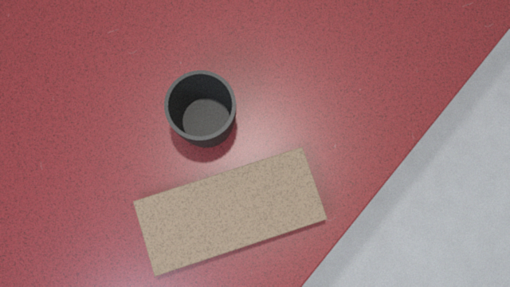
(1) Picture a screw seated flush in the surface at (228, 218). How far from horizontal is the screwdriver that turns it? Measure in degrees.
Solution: 90°.
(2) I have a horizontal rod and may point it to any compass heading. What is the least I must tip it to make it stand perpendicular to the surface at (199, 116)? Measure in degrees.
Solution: 90°.
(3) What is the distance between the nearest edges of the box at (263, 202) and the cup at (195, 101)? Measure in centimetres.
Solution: 3 cm.
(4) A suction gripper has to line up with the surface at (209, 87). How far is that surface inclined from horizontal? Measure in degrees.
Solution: 86°.
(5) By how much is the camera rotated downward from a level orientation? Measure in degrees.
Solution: 80°.
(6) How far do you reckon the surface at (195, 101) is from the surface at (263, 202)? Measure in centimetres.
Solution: 14 cm.
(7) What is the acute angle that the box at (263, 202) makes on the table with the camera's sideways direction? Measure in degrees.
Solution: 18°.
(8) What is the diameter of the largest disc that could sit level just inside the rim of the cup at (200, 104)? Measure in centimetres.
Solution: 6 cm.
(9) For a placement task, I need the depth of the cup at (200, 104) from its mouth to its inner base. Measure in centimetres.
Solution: 8 cm.
